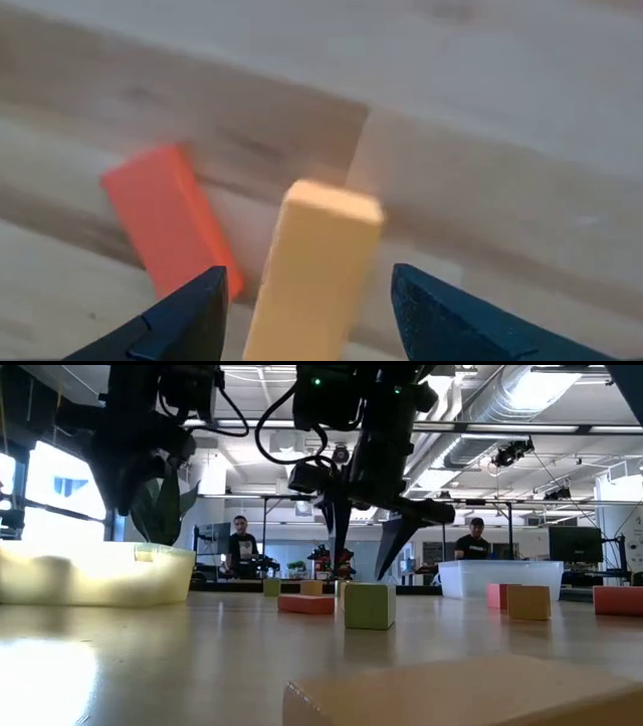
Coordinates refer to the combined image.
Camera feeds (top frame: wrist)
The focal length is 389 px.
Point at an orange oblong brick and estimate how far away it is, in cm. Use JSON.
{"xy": [312, 282], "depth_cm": 11.9}
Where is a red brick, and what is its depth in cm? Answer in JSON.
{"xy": [166, 231], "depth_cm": 13.9}
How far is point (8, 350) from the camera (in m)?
0.188
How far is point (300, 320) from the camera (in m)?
0.123
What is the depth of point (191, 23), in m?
0.135
